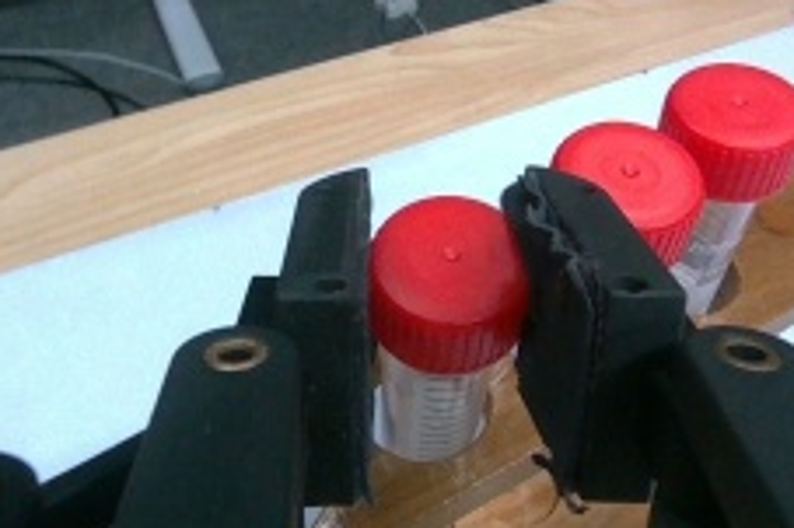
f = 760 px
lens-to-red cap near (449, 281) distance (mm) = 79
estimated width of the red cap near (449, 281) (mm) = 16
